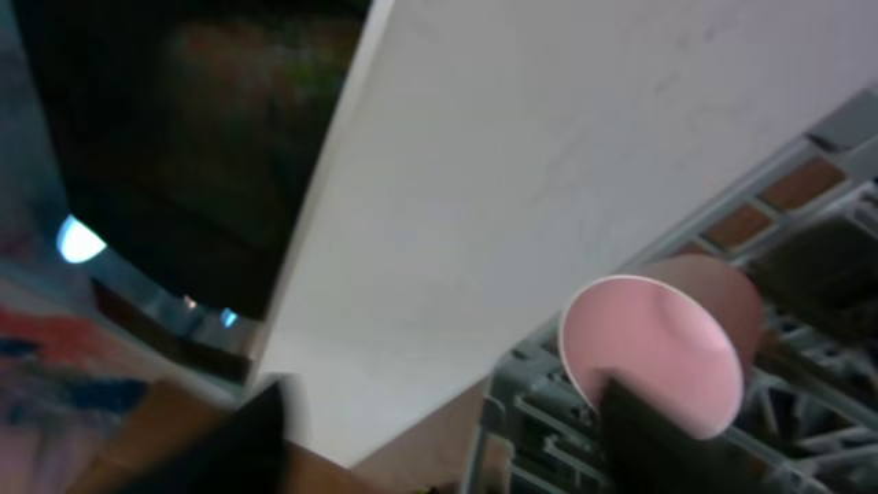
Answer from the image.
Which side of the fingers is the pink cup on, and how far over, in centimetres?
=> Right by 11.4 cm.
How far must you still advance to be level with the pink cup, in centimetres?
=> 11.7 cm.
